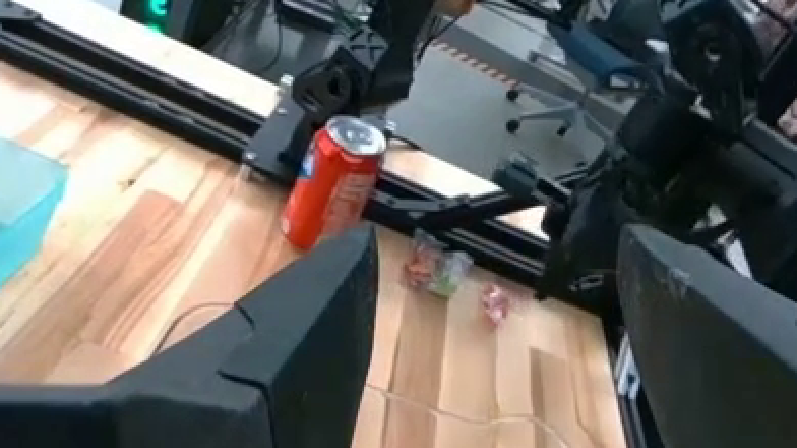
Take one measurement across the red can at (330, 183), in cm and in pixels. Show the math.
Physical size ≈ 6.3 cm
Edges: (302, 172), (368, 199)
Apparent size = √((368 - 302)² + (199 - 172)²) = 71 px
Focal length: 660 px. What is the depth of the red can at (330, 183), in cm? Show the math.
Depth = focal length · physical size / apparent size = 660 · 6.3 / 71 = 58.6 cm
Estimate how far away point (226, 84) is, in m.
0.780
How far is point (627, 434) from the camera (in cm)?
60.3
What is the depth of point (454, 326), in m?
0.618
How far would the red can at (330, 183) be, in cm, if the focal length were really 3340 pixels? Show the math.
Depth = focal length · physical size / apparent size = 3340 · 6.3 / 71 = 296.4 cm
